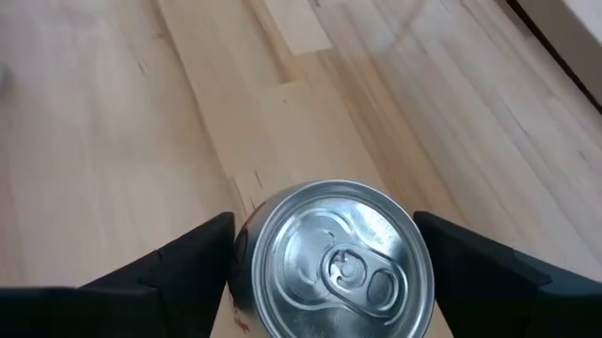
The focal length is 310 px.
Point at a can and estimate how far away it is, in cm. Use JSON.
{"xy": [331, 268], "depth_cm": 8.7}
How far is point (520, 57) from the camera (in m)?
0.33
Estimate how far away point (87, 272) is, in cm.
17.9
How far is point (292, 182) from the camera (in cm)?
22.4
